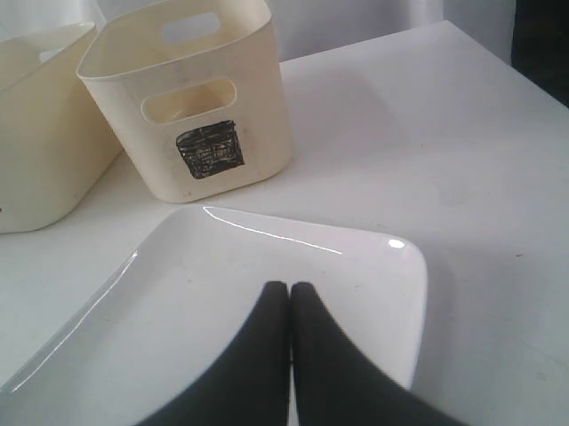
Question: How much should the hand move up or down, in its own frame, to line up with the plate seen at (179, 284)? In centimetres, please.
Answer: down 12.7

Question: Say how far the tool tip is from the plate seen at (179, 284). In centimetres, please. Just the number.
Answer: 26.7

